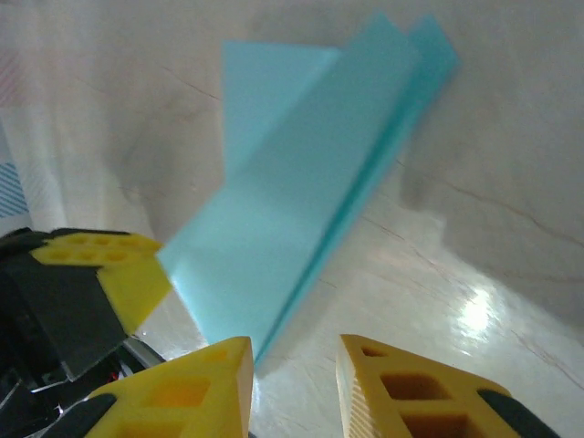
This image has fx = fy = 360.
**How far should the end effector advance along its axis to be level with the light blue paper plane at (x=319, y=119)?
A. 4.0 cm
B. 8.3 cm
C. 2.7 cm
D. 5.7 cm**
D

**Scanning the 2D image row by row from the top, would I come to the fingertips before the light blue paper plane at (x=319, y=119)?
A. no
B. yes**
A

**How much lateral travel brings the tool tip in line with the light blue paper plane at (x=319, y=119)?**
Right: 0.9 cm

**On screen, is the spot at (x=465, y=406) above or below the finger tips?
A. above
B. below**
B

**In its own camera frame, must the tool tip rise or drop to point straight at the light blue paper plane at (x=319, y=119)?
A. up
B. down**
A

